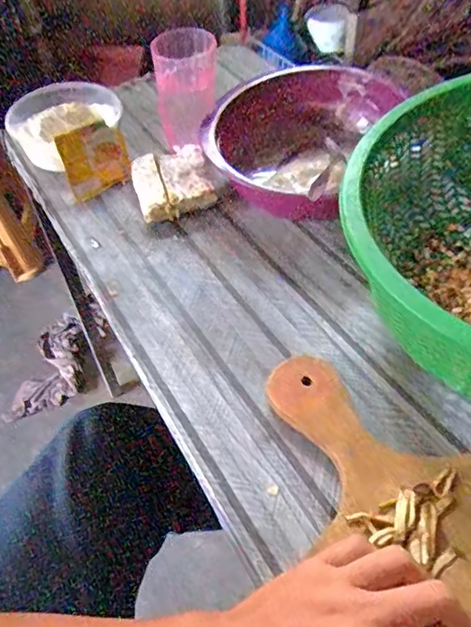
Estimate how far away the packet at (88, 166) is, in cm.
61.5
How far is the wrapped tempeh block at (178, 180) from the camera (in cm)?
60.5
